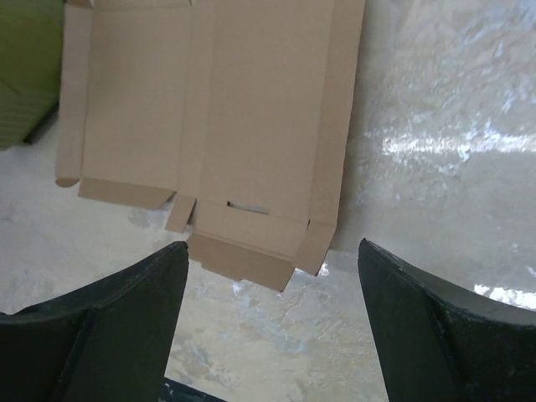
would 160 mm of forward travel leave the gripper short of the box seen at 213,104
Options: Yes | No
Yes
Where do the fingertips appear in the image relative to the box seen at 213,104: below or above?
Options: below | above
below
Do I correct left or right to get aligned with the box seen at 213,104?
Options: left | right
left
